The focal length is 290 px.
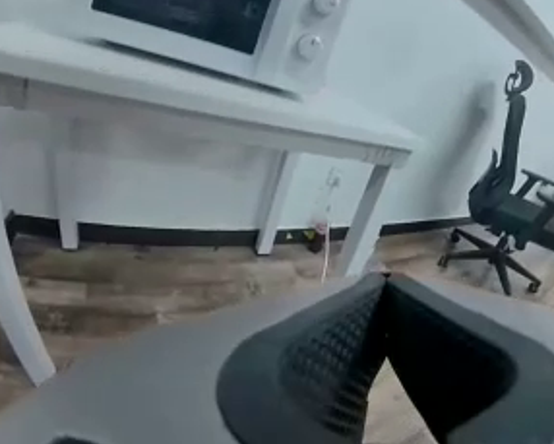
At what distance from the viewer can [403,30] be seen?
91.5 centimetres

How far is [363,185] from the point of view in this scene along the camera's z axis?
136.0 cm

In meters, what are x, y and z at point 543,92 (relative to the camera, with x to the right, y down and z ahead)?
(1.959, -0.884, 1.419)

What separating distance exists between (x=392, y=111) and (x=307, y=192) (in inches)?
20.70

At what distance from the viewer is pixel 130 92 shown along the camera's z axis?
338 millimetres

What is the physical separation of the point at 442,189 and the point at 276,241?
1.064m

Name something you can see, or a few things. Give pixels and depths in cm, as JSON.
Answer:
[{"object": "white table", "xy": [153, 80], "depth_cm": 35.4}]

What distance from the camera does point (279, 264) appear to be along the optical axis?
1.306 metres

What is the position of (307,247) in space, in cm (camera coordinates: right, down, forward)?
(13.8, 12.1, 143.6)

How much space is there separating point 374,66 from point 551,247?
125.7 centimetres

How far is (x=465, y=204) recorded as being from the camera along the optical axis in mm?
1813

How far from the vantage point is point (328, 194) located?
1.329m

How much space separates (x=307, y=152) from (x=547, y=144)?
2729 millimetres

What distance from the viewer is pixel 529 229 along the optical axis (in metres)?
1.078

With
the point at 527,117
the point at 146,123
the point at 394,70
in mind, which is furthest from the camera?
the point at 527,117

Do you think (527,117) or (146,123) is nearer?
(146,123)

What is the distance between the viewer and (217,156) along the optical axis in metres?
1.065

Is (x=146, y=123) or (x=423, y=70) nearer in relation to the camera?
(x=146, y=123)
